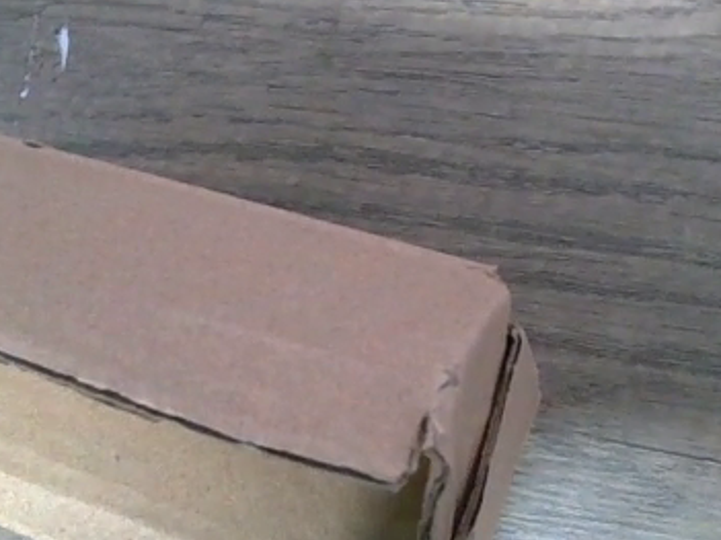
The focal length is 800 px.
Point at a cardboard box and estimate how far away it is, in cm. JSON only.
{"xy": [187, 384], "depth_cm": 9.0}
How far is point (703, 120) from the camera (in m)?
0.19
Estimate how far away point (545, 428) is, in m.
0.19
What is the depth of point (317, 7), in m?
0.21
